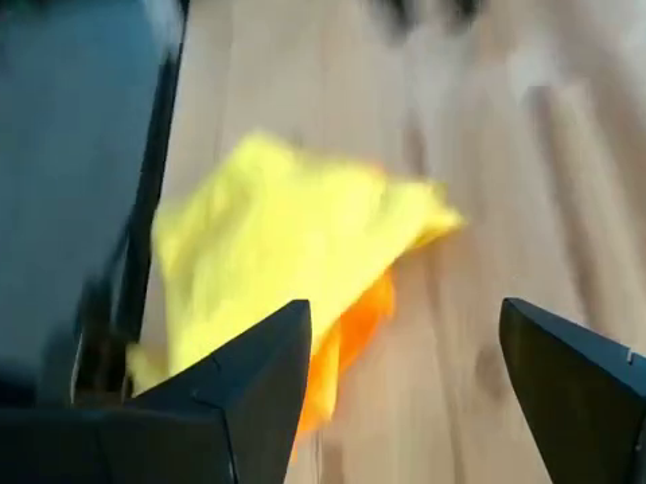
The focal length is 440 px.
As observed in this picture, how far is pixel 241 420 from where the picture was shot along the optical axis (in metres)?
0.064

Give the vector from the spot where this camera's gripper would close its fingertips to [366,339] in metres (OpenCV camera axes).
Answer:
(0.008, 0.048, 0.190)

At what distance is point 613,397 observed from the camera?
6.0cm

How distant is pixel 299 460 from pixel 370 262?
137 millimetres

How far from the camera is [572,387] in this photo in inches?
2.77

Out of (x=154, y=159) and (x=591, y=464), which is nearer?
(x=591, y=464)

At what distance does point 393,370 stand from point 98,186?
0.324 metres

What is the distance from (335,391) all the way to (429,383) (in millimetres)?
64

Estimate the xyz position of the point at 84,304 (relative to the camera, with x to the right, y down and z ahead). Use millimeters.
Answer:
(-186, 49, 362)

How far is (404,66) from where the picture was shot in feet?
1.323

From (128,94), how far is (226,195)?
240 mm

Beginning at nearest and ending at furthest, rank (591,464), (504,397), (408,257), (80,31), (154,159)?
1. (591,464)
2. (504,397)
3. (408,257)
4. (154,159)
5. (80,31)

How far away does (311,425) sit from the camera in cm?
28.6

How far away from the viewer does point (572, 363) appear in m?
0.070

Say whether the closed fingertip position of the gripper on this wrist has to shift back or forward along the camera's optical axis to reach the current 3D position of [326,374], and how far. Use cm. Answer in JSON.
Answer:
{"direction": "forward", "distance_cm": 16.6}

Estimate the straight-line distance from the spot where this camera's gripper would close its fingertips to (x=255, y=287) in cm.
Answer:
17.5

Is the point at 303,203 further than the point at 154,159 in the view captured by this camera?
No

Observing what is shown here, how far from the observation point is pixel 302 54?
1.455 feet

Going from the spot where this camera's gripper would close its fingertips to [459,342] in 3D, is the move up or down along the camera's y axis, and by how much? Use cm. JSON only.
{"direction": "down", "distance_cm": 5.0}

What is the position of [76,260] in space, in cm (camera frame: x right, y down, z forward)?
(-20.7, 1.5, 39.1)

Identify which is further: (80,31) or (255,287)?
(80,31)

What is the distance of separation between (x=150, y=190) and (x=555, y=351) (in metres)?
0.401

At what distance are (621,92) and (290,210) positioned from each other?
0.288m

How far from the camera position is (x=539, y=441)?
8.1 cm

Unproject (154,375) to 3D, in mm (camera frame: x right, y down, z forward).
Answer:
(-114, 91, 311)

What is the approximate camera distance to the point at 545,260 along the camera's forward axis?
0.969 feet

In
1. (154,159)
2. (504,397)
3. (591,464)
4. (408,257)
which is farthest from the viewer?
(154,159)
